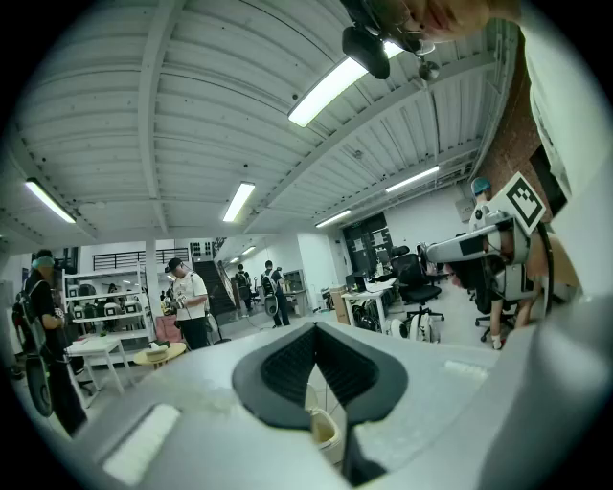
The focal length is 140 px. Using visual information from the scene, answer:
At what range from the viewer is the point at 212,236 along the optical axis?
334.4 cm

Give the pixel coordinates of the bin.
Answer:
(324, 432)

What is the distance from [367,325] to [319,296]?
2.175 metres

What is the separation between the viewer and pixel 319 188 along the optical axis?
2880 mm

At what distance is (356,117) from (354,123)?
9.5 cm

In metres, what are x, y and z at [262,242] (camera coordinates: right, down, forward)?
(-1.684, -0.208, 5.171)

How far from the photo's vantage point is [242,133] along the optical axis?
1.284m

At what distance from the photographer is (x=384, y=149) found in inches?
75.51

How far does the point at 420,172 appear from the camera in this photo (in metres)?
2.148

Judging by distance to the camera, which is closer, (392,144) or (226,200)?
(392,144)

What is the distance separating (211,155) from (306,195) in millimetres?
2051

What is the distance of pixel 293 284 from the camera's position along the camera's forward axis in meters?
4.089

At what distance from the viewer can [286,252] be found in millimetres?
4291

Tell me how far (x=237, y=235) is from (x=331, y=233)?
3.048 metres

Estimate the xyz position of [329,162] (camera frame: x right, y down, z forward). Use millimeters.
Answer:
(343, -1393, 2118)

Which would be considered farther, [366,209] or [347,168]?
[366,209]

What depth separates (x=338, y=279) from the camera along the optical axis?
4452mm

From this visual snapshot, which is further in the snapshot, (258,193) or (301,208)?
(301,208)
